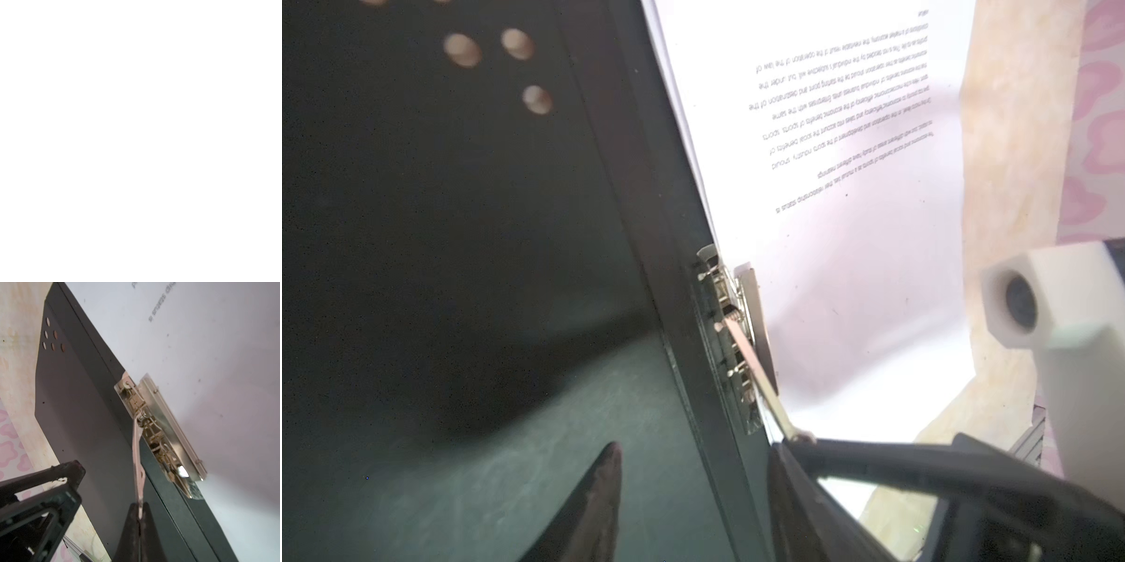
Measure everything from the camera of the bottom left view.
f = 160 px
Input: How far is the open folder seen at (80,408) from me, looking through this camera? No need to be exact.
Output: about 17cm
Input: Checking: how far is pixel (16,485) from my camera right now? No need to be exact.
Output: about 13cm
Input: Work out how far the clip seen at (168,431) is from the camera's viewpoint. No need to be exact.
Output: about 10cm
Input: Is pixel (234,489) further away from the camera than pixel (147,419)?
Output: nope
